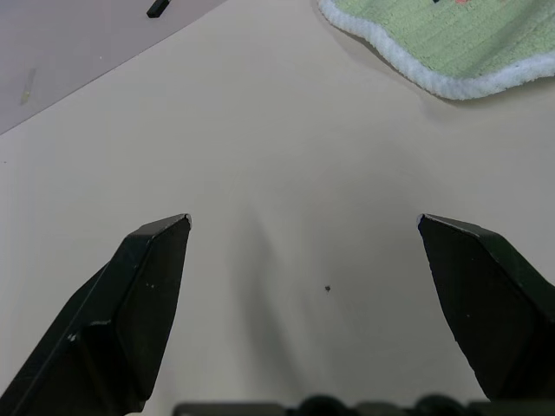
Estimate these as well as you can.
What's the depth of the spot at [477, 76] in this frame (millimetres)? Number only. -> 172
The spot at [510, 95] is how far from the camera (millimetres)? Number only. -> 165
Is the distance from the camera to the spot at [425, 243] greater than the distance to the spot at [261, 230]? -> no
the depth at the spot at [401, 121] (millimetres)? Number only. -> 181
